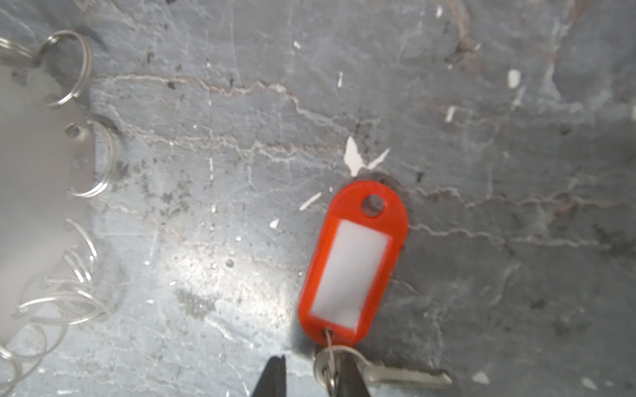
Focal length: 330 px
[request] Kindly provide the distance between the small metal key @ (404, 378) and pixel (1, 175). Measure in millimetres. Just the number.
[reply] 125
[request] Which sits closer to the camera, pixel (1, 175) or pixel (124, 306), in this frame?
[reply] pixel (1, 175)
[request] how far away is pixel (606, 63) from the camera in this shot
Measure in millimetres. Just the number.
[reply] 75
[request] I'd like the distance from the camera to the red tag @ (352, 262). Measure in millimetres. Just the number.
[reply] 94
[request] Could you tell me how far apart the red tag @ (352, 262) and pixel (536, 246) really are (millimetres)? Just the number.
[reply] 48
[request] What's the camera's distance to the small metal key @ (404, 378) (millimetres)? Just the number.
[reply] 99
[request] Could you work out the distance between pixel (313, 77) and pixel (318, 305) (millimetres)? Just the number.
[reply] 62
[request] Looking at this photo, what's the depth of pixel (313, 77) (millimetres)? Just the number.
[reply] 87
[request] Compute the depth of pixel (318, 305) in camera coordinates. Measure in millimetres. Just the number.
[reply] 99
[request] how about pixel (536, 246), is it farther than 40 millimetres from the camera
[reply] yes
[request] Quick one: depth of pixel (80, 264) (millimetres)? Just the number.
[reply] 109
